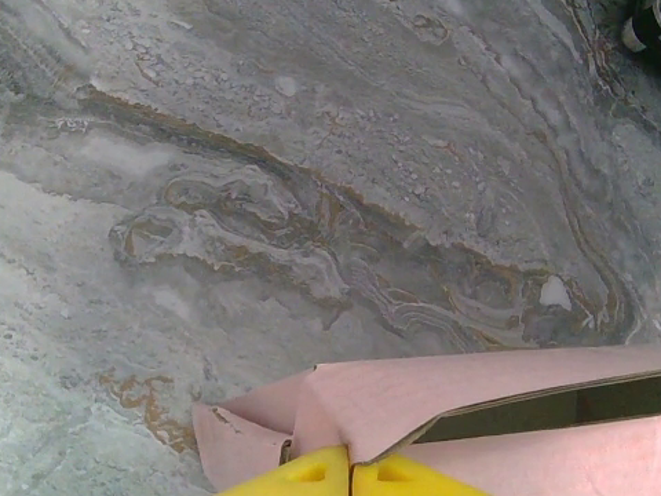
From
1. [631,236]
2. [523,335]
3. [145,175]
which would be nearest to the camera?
[145,175]

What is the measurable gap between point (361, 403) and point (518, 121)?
0.25 m

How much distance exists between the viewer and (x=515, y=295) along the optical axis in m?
0.28

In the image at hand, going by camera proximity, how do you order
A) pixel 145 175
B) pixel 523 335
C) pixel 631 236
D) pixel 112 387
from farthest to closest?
pixel 631 236
pixel 523 335
pixel 145 175
pixel 112 387

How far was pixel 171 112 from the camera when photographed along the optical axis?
24.1 cm

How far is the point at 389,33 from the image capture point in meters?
0.29

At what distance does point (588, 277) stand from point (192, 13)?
250 mm

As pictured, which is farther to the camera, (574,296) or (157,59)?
(574,296)

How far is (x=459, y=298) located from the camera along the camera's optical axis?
27.2cm

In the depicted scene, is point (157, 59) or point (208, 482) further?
point (157, 59)

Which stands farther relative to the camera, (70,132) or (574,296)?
(574,296)

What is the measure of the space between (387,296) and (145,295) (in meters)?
0.11

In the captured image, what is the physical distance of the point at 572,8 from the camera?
1.123ft

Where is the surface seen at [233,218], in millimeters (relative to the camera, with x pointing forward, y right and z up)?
(240, -43, 13)

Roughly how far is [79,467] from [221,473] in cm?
5.7

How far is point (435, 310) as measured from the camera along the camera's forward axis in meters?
0.27

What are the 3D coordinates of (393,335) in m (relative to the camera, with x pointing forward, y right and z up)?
(0.255, 0.030, -0.042)

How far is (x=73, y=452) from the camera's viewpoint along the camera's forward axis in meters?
0.20

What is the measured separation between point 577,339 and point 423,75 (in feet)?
0.55

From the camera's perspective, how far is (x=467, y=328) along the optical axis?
270mm

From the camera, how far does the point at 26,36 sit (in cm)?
22.6

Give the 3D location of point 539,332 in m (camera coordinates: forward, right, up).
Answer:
(0.285, 0.112, -0.045)

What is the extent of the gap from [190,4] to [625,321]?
287 millimetres
